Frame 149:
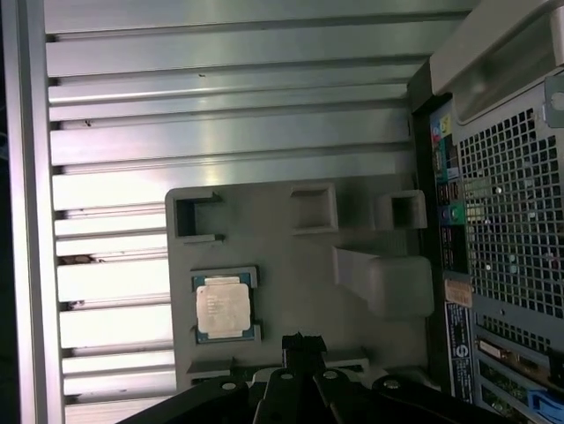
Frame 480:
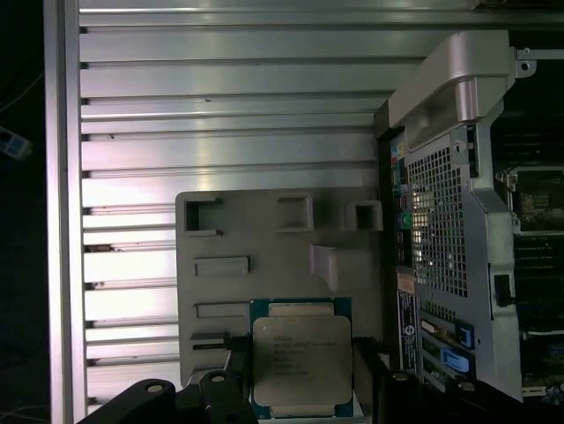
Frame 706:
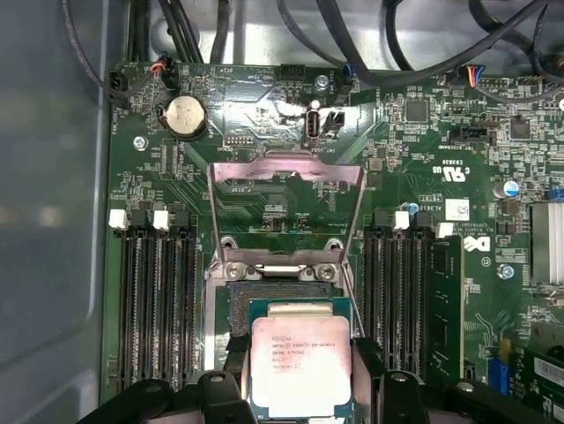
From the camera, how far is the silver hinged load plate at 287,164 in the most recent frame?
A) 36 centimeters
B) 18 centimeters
B) 18 centimeters
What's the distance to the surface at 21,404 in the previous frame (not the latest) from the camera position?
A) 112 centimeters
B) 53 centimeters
A) 112 centimeters
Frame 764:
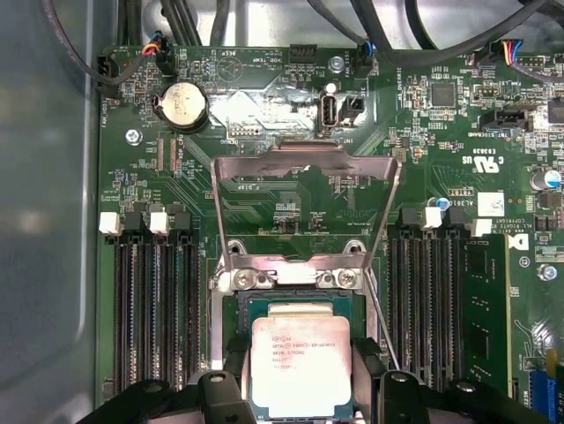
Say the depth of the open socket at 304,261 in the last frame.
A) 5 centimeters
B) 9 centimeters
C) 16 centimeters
C) 16 centimeters
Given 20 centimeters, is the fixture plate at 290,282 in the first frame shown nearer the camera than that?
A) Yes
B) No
B) No
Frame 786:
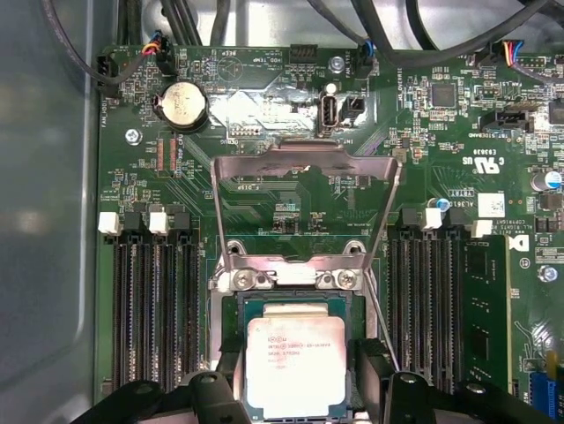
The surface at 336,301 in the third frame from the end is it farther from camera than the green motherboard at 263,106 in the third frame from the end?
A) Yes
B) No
B) No
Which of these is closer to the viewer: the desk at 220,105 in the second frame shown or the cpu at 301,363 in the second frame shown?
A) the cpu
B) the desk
A) the cpu
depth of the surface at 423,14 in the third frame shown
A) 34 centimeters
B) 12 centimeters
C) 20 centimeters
C) 20 centimeters
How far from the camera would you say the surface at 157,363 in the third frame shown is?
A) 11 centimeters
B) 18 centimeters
B) 18 centimeters
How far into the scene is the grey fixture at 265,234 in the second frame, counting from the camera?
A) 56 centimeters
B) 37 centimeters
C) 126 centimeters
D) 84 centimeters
B) 37 centimeters
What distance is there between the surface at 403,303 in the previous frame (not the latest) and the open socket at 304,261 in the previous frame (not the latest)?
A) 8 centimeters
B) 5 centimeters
B) 5 centimeters
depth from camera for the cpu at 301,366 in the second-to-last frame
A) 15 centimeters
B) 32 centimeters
A) 15 centimeters
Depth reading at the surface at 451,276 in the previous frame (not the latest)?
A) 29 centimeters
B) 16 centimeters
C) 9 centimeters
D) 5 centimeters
B) 16 centimeters
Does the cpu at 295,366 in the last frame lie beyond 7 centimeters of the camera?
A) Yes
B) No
A) Yes
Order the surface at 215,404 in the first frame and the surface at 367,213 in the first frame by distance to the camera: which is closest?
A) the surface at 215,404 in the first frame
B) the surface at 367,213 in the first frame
A) the surface at 215,404 in the first frame
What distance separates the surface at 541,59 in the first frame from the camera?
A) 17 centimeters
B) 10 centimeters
A) 17 centimeters
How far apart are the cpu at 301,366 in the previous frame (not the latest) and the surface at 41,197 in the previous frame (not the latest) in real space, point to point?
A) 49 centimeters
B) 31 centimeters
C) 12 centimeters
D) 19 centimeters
C) 12 centimeters
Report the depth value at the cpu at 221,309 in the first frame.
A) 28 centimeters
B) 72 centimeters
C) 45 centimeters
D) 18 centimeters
A) 28 centimeters
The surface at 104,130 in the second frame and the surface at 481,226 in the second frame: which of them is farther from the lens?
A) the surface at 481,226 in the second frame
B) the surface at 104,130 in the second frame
B) the surface at 104,130 in the second frame
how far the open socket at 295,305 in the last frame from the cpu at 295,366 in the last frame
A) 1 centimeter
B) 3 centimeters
B) 3 centimeters
